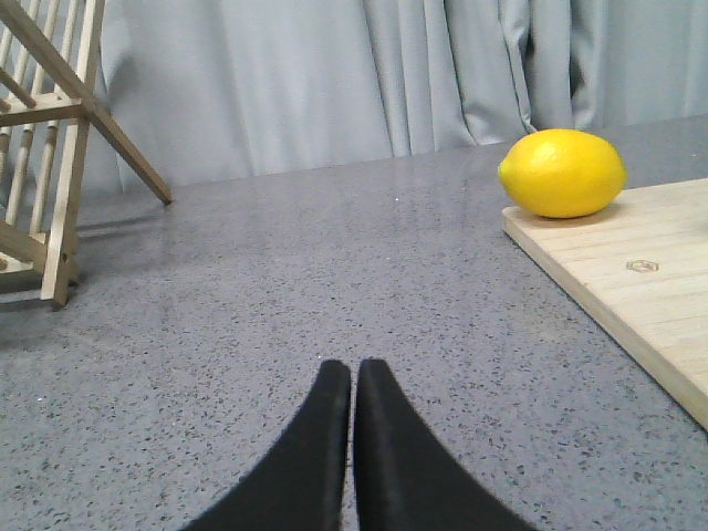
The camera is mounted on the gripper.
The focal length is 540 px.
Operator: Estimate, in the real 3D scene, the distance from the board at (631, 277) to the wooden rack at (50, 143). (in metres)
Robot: 0.482 m.
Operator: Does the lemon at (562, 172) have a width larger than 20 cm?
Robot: Nope.
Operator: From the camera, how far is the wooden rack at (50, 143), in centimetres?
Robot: 49.8 cm.
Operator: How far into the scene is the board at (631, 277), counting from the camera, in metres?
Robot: 0.311 m.
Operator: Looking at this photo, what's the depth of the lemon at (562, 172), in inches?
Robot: 14.5 in.
